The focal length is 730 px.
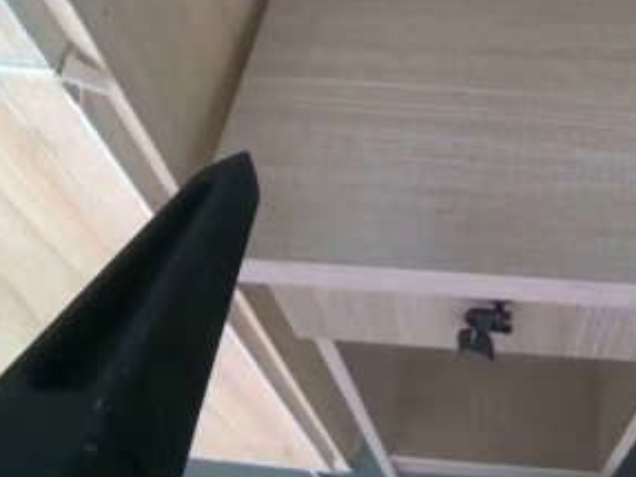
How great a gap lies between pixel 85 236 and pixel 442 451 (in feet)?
1.934

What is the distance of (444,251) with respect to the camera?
0.399 m

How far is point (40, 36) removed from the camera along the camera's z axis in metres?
0.347

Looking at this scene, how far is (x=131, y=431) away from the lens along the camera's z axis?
0.092 meters

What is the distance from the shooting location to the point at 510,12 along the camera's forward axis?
48.6 cm

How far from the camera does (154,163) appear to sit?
443 millimetres

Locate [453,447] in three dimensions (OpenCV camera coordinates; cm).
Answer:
(17.4, 26.6, 92.9)

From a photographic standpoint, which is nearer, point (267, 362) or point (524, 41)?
point (524, 41)

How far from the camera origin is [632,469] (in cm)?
98.6

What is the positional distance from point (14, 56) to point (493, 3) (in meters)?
0.299

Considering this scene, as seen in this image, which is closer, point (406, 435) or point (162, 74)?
point (162, 74)

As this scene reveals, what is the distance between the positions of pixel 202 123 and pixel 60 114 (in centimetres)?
10.6

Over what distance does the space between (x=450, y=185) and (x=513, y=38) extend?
0.415ft

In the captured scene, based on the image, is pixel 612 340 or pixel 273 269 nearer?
pixel 273 269

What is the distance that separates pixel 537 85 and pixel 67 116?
26.8 cm

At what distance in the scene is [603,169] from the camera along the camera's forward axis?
0.408 meters

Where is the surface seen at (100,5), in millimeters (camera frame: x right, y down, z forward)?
(-99, -109, 368)

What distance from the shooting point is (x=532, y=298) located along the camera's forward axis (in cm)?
39.6

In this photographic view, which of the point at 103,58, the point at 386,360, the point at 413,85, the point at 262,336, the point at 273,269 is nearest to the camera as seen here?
the point at 103,58

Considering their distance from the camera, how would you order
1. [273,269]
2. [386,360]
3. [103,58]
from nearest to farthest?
[103,58]
[273,269]
[386,360]

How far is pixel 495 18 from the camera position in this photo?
0.485 meters

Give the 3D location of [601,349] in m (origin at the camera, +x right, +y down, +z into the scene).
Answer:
(0.198, 0.079, 0.490)

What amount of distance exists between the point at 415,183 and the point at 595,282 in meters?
0.118
